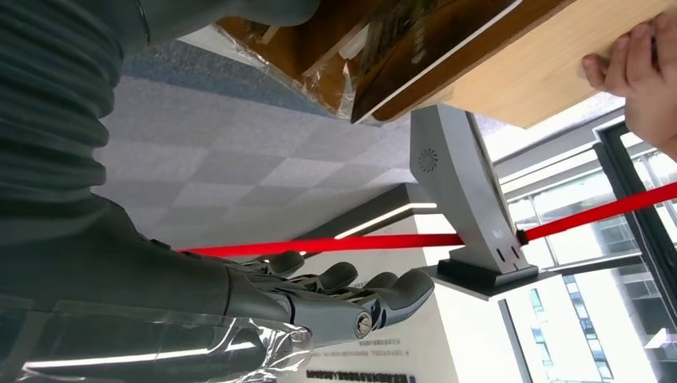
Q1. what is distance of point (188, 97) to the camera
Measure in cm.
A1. Looks like 154 cm.

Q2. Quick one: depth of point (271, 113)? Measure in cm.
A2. Estimated at 180 cm.

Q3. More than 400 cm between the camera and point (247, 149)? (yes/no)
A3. no

